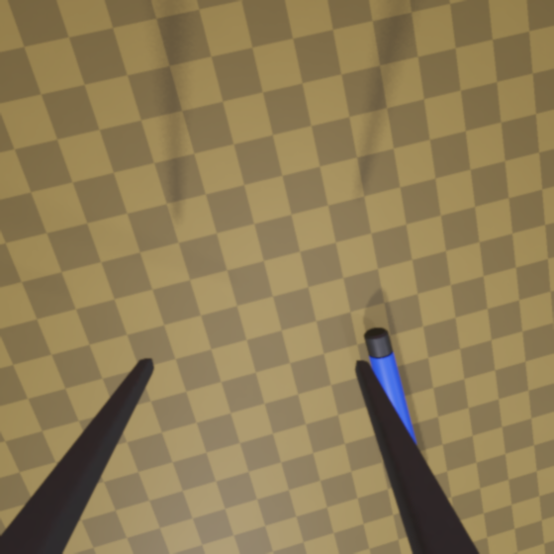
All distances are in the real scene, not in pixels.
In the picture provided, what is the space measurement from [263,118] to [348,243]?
0.206 feet

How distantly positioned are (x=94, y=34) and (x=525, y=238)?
0.199 m

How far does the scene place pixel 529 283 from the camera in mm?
140

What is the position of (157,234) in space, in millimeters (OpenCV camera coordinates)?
(-50, -17, 122)

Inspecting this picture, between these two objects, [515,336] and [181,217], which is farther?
[515,336]

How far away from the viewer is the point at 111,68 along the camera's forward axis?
0.111 metres

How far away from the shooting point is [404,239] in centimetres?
13.2

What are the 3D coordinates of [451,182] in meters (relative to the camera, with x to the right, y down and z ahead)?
(0.077, -0.042, 0.129)

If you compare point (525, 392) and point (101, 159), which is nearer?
point (101, 159)

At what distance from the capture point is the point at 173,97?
11.4 centimetres

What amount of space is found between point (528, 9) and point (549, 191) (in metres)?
0.075

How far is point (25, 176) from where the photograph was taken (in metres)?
0.114

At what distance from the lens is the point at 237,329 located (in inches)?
5.17

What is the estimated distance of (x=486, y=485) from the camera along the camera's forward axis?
0.515 ft

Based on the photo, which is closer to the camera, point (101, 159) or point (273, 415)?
point (101, 159)

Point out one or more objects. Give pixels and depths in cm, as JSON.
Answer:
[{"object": "pen", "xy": [387, 371], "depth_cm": 12.9}]

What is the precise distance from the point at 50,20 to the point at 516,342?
24.0 centimetres

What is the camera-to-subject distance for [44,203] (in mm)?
116
